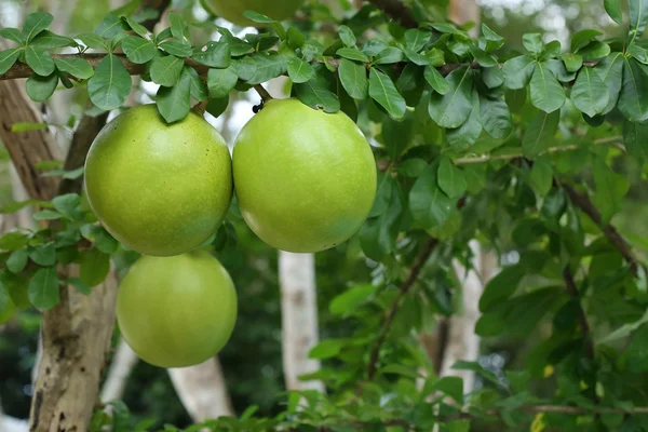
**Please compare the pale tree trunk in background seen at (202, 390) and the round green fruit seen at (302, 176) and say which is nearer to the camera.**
the round green fruit

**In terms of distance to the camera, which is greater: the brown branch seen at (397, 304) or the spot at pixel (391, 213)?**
the brown branch seen at (397, 304)

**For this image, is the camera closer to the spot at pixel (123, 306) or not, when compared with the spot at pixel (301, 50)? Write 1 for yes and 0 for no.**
0

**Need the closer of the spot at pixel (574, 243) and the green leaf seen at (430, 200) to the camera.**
the green leaf seen at (430, 200)

